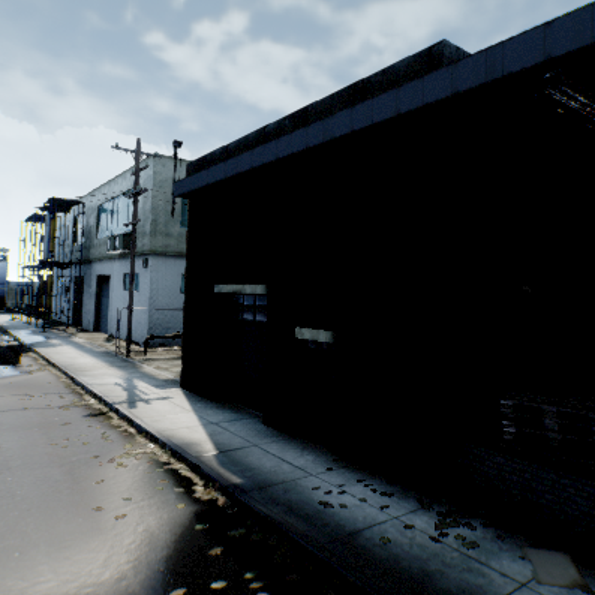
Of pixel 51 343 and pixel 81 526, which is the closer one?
pixel 81 526

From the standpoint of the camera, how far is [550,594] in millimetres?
5262

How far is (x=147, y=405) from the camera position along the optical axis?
42.3 feet

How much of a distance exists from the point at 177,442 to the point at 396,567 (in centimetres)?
550

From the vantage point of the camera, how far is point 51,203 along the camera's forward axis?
31.9 metres

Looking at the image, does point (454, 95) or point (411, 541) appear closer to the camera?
point (454, 95)

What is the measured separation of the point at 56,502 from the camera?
745cm

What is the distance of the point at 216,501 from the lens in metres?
7.70

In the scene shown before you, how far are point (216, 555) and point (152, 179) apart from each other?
21.4m

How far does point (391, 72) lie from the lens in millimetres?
8225

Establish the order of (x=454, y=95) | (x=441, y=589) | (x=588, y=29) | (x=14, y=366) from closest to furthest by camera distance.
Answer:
(x=588, y=29) → (x=441, y=589) → (x=454, y=95) → (x=14, y=366)

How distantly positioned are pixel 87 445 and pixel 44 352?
1405cm

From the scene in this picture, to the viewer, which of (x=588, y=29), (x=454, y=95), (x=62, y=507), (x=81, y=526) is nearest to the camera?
(x=588, y=29)

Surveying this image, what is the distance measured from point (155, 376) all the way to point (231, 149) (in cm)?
862

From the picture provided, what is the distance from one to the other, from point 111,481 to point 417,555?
5.17 meters

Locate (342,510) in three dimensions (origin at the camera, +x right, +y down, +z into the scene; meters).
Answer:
(0.65, 3.03, 7.08)

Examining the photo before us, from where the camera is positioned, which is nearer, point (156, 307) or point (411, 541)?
point (411, 541)

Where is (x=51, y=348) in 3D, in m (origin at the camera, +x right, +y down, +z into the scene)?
(-12.11, 2.42, 23.79)

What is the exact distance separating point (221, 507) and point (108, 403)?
22.6ft

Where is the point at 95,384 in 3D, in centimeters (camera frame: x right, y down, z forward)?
(-643, 270, 1541)

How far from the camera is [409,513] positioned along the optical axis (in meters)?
7.05

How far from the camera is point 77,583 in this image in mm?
5491

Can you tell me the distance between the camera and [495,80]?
5.22 m
